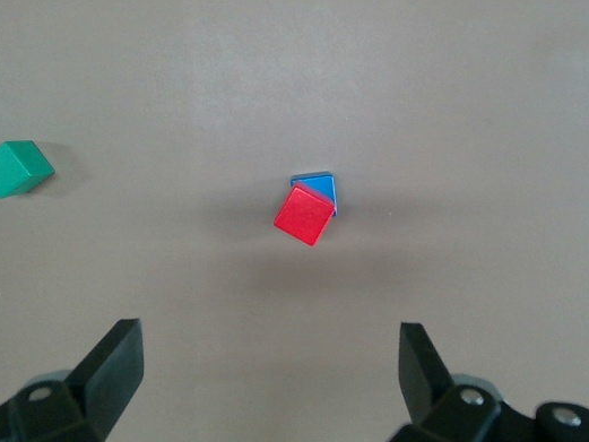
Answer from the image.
left or right the red block:
right
distance, fingertips to the blue cube:
14in
gripper advance to level with the red block:
12in
